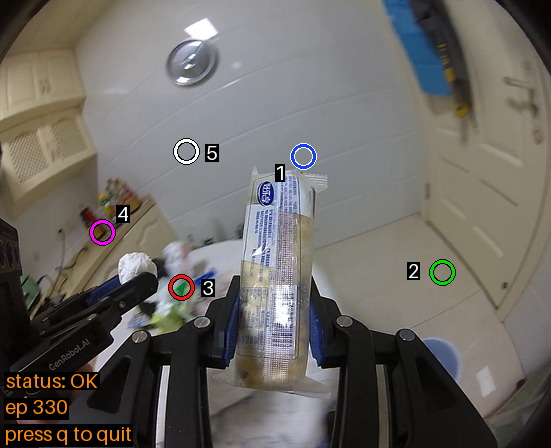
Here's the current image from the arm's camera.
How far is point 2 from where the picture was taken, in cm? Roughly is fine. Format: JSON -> {"answer_cm": 85}
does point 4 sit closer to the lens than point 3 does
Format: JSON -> {"answer": false}
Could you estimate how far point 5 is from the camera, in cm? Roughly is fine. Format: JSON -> {"answer_cm": 108}
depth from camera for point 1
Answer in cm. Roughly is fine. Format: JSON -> {"answer_cm": 110}
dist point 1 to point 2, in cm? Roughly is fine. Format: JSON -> {"answer_cm": 101}
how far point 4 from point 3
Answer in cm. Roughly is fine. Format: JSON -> {"answer_cm": 121}
